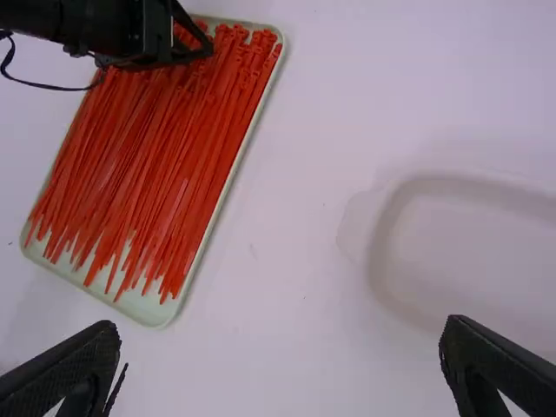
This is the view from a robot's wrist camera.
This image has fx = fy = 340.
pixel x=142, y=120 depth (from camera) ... 43.2 cm
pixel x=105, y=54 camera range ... 31.4 cm
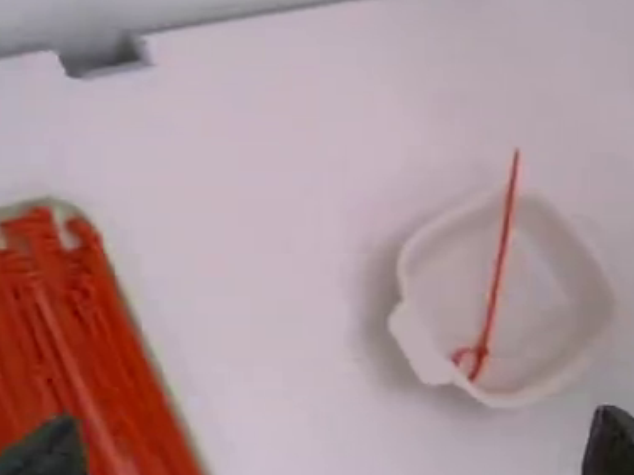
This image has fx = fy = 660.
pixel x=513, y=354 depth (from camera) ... 51.4 cm
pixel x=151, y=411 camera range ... 39.2 cm
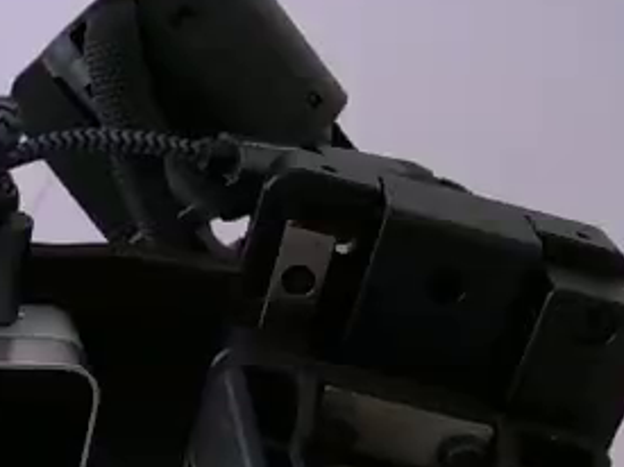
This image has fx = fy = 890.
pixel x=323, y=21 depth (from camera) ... 85.5 cm
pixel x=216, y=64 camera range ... 20.9 cm
